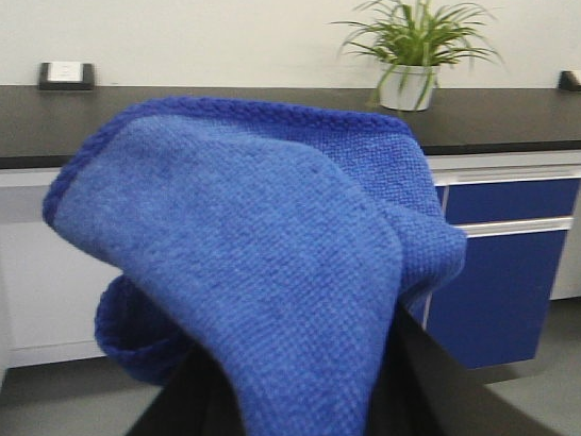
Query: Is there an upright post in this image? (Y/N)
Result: N.
Query: Locate a black benchtop and estimate the distance from the camera (feet).
Result: column 518, row 118, 5 feet
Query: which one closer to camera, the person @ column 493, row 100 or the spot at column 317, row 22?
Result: Not found.
